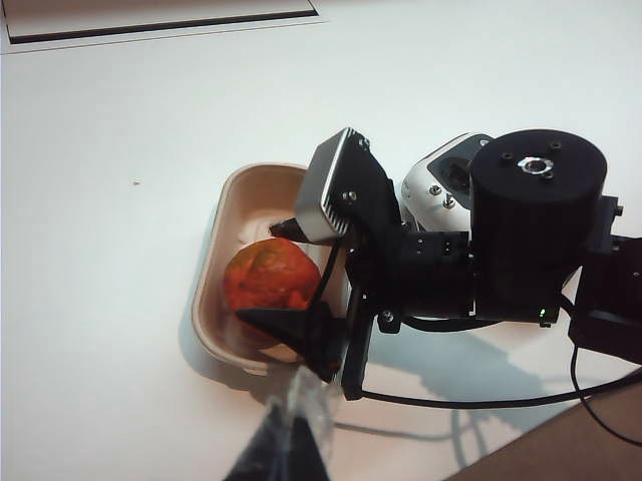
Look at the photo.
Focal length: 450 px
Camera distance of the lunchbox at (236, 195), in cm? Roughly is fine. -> 40
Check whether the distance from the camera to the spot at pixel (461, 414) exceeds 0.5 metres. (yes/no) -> No
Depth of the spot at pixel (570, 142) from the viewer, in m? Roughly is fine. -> 0.22
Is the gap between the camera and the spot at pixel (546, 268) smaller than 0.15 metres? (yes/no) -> No
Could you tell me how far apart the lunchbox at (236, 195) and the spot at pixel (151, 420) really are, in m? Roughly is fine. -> 0.19
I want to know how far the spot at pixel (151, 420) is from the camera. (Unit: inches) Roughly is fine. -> 13
